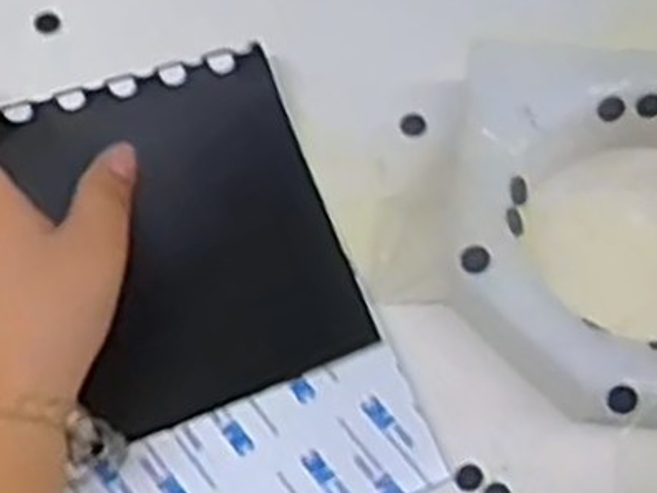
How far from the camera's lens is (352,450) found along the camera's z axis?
398 millimetres

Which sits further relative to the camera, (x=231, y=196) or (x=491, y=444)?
(x=231, y=196)

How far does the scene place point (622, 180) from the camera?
44.5 centimetres

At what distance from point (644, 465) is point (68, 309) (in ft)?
0.65

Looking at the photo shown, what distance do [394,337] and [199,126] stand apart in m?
0.11

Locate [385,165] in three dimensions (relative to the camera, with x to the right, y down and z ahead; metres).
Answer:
(0.023, -0.032, 0.454)

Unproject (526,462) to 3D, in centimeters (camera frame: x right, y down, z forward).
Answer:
(6.8, 7.4, 39.1)

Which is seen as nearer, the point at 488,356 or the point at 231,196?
the point at 488,356

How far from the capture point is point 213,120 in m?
0.45

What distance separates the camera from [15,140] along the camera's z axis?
43.9cm

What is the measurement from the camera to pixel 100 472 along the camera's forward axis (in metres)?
0.40

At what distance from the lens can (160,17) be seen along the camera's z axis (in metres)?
0.50

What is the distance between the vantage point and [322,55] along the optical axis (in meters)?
0.49

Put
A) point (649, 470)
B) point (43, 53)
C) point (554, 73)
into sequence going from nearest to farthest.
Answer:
1. point (649, 470)
2. point (554, 73)
3. point (43, 53)

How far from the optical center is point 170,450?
0.41 m

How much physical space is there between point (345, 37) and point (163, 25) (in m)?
0.08

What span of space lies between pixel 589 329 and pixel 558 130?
77mm

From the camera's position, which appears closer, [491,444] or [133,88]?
[491,444]

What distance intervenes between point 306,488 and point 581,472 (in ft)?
0.31

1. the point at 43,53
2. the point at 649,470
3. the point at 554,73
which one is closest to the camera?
the point at 649,470

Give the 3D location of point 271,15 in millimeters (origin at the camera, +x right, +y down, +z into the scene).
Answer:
(-24, -97, 495)

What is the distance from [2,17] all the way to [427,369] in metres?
0.23

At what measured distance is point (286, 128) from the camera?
45.6 cm
